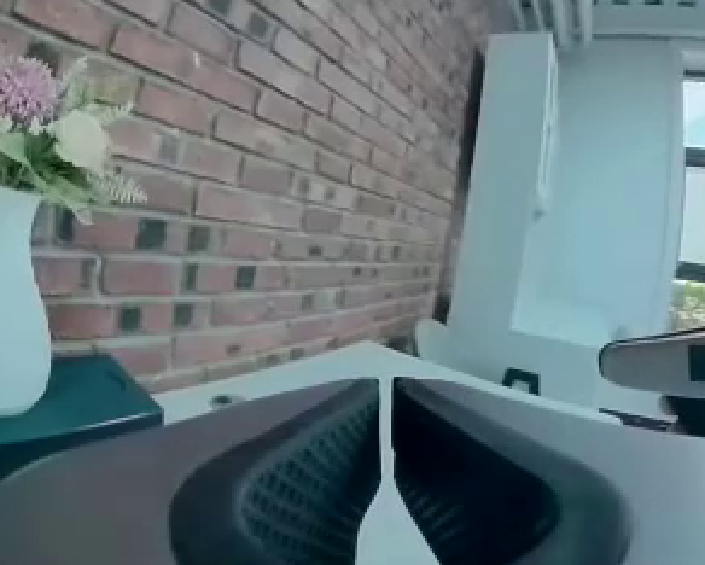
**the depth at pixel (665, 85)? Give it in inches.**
70.0

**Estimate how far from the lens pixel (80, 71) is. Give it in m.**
0.238

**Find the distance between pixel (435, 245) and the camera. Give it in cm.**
135.8

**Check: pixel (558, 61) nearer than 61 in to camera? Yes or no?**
no

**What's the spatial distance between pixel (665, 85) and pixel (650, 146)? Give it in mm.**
484

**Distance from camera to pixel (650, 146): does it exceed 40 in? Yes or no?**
yes

